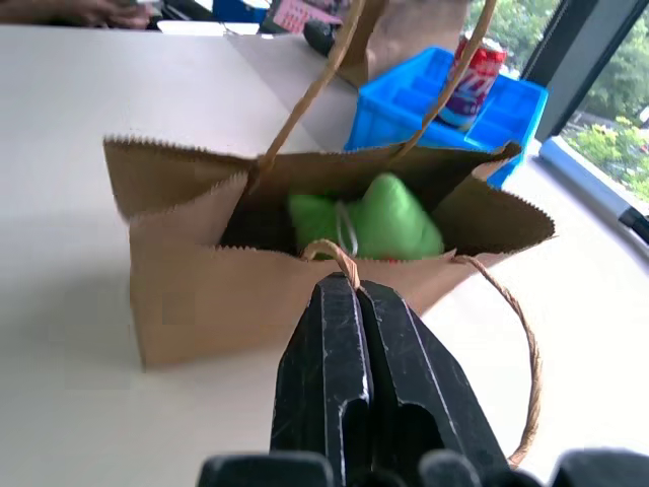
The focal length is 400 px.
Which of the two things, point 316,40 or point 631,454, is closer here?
point 631,454

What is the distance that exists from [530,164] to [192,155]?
51.8 centimetres

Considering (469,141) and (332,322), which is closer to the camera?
(332,322)

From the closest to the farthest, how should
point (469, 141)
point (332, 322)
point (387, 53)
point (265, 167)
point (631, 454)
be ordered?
point (631, 454), point (332, 322), point (265, 167), point (469, 141), point (387, 53)

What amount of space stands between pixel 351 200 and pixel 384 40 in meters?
0.427

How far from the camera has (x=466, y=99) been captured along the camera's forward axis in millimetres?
491

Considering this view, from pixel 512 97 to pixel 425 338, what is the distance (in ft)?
2.000

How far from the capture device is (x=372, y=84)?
0.445 m

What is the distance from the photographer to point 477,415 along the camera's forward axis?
5.9 centimetres

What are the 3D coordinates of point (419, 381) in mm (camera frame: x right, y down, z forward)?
(15, 21, 61)

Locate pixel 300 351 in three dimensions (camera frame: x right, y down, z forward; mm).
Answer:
(-3, 18, 67)

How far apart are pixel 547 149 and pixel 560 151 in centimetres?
1.7

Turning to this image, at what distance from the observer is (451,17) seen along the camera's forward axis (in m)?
0.601

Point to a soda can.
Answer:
(474, 66)

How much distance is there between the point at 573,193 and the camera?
53.2 centimetres

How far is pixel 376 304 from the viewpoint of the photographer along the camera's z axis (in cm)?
7.7

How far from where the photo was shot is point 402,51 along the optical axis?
58.6cm

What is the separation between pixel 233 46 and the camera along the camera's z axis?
2.019 ft
